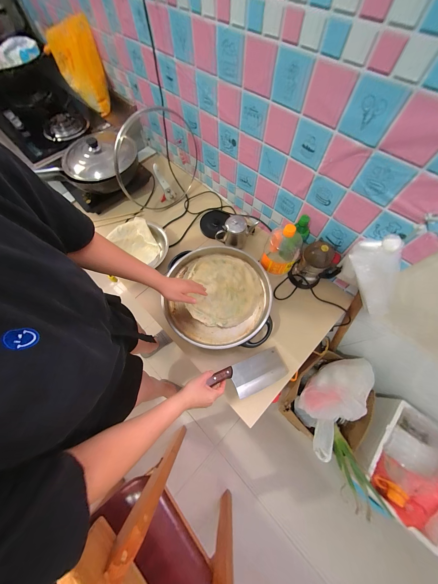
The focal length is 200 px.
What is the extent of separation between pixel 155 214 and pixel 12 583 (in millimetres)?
999

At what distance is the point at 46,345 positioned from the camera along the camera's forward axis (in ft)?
0.708

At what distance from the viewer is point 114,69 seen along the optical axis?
89.8cm

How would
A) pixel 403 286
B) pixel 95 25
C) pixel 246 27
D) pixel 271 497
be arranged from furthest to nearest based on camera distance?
1. pixel 271 497
2. pixel 95 25
3. pixel 403 286
4. pixel 246 27

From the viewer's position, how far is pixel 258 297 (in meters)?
0.684

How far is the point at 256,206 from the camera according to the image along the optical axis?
0.818 metres

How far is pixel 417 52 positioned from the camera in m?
0.312

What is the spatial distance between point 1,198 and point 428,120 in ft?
2.101

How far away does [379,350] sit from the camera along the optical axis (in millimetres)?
856

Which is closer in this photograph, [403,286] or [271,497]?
[403,286]

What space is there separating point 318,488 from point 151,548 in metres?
0.867

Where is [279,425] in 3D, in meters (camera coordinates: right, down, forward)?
(0.353, 0.785, 1.159)

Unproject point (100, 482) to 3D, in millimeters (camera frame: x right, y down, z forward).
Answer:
(-178, 287, 297)

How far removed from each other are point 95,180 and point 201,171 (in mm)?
454

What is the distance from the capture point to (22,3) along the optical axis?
1.077 m

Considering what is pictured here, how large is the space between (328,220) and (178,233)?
60.2cm

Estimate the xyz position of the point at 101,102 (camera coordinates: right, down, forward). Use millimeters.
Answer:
(-600, -966, 1004)

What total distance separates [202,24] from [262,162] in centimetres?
35.0

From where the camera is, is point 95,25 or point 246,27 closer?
point 246,27

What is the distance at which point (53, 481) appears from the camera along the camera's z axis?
9.01 inches

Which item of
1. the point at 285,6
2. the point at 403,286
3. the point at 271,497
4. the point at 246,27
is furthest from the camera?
the point at 271,497

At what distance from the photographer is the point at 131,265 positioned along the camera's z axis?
18.33 inches
